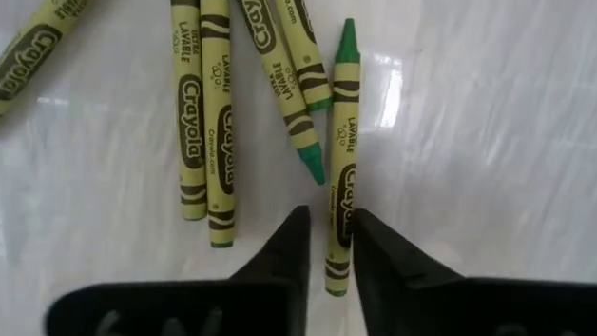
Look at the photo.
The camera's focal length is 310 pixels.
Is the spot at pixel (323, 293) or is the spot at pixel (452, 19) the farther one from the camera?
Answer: the spot at pixel (323, 293)
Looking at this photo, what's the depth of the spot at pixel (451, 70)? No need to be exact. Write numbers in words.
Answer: nine centimetres
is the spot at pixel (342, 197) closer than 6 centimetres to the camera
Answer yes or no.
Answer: no
